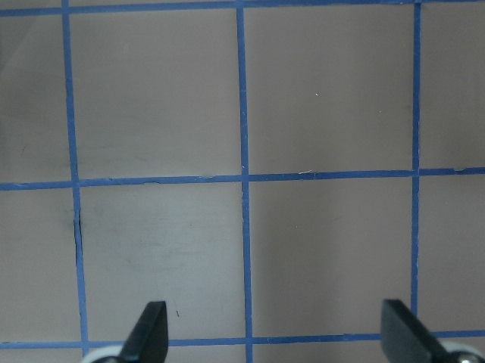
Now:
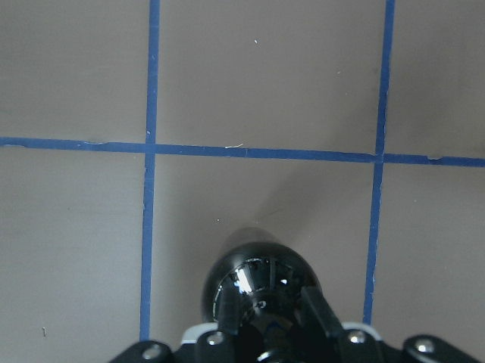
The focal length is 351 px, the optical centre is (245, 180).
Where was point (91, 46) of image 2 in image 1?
[200, 109]
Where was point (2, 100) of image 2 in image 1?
[141, 151]
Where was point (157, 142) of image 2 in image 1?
[249, 173]
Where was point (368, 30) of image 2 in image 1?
[401, 78]
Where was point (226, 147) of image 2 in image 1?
[299, 173]
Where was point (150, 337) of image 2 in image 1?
[252, 314]
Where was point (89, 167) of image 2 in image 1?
[203, 194]
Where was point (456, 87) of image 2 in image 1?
[473, 114]
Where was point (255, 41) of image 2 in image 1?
[316, 94]
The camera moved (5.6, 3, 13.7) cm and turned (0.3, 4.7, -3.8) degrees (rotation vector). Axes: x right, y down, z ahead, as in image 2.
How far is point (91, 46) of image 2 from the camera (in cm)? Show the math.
Match in image 1: (200, 109)
Lens distortion: small
Corrected for the turn = (200, 109) rotated by (-0.3, -4.7, 3.8) degrees = (175, 106)
Parallax in x = 175 - 91 = 84 px
Pixels from centre = 175 - 245 = -70 px
Depth = (focal length * move right - pixels from centre * move ahead) / parallax = (351 * 5.6 - (-70) * 13.7) / 84 = (1965.6 - (-959)) / 84 = 2924.6 / 84 = 34.8 cm
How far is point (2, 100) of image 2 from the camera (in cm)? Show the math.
Match in image 1: (141, 151)
Lens distortion: small
Corrected for the turn = (141, 151) rotated by (-0.3, -4.7, 3.8) degrees = (111, 144)
Parallax in x = 111 - 2 = 109 px
Pixels from centre = 111 - 245 = -134 px
Depth = (focal length * move right - pixels from centre * move ahead) / parallax = (351 * 5.6 - (-134) * 13.7) / 109 = (1965.6 - (-1835.8)) / 109 = 3801.4 / 109 = 34.9 cm
